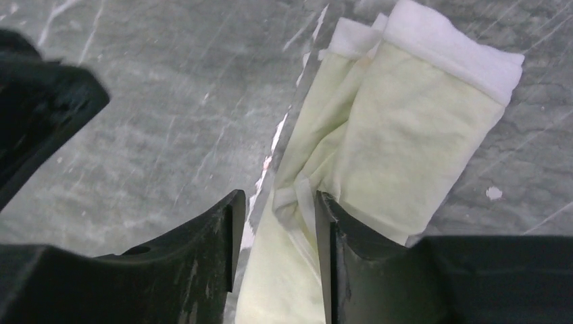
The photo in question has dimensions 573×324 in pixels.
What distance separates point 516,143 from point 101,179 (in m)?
0.259

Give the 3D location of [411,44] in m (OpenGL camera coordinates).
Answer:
(0.047, 0.045, -0.114)

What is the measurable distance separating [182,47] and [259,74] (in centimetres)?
4.9

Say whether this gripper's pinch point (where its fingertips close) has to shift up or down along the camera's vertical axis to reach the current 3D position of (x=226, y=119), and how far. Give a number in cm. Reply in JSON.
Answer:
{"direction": "up", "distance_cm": 4.3}

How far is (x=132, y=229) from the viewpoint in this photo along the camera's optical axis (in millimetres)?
219

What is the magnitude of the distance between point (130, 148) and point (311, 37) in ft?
0.459

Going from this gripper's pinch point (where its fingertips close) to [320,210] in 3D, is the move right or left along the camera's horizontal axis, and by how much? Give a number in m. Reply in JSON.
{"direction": "right", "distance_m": 0.018}

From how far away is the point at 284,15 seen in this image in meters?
0.150

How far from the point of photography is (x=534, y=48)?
0.129 metres

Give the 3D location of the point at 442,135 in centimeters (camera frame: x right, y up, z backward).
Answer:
(6.3, 1.1, -12.2)

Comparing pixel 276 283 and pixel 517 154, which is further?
pixel 276 283

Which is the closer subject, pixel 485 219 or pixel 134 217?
pixel 485 219

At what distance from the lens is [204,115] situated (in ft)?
0.582

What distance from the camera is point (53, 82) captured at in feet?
0.250

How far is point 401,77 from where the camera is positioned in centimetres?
11.8

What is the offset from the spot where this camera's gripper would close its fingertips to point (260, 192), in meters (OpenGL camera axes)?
(-0.014, -0.001, -0.034)

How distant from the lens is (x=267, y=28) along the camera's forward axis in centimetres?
15.4

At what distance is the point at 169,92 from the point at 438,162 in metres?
0.154

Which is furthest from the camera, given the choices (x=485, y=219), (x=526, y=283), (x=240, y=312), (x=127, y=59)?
(x=240, y=312)

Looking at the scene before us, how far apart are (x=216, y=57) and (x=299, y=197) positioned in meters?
0.091

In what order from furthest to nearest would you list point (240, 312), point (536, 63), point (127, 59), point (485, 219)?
1. point (240, 312)
2. point (127, 59)
3. point (485, 219)
4. point (536, 63)

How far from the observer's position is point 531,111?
13.6cm

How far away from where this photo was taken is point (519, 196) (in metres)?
0.148

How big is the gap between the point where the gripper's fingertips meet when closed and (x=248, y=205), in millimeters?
45

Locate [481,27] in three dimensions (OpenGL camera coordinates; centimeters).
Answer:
(8.6, 6.0, -13.1)

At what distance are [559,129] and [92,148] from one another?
0.276 metres

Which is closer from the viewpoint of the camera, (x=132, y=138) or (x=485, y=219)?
(x=485, y=219)
